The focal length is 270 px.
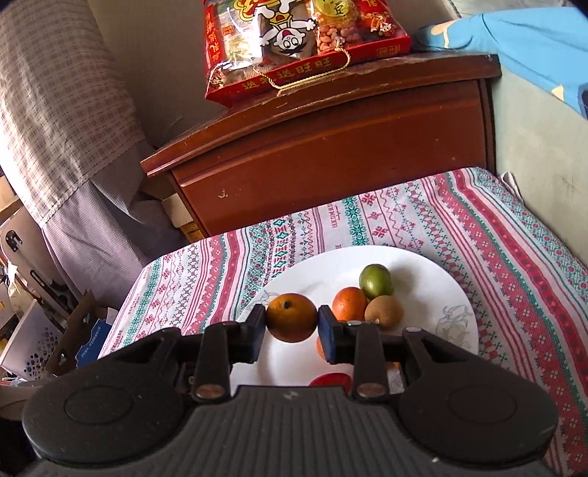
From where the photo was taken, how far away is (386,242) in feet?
0.93

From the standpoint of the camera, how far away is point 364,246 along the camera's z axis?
0.27 meters

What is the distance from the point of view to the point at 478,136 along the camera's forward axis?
0.892 ft

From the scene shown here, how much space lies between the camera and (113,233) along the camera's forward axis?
1.607 feet

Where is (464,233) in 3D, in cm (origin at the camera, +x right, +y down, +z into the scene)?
(17.9, -1.4, 24.1)

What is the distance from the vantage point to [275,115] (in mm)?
281

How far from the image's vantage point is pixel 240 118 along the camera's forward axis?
286mm

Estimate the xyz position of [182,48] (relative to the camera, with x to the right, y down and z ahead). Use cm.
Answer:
(-29.9, -55.0, 56.8)

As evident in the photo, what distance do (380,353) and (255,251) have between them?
0.29 meters

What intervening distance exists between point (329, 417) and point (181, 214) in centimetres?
56.7

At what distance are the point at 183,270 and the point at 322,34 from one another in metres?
0.45

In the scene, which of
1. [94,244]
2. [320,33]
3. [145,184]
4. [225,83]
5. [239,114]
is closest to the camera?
[239,114]

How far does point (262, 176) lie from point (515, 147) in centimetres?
33.2

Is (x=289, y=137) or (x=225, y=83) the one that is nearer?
(x=289, y=137)

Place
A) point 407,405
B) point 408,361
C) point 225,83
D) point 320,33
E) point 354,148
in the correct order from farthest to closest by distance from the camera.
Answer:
point 225,83 > point 320,33 > point 354,148 > point 408,361 > point 407,405

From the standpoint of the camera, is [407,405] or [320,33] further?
[320,33]

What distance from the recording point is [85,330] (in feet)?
1.64

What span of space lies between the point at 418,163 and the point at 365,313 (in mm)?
218

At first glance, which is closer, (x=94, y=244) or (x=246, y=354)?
(x=246, y=354)

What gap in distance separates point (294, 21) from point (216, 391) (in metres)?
0.51

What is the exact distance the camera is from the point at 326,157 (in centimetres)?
32.1

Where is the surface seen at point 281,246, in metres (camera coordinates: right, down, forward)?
(-0.012, -0.001, 0.338)

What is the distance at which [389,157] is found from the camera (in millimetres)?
311
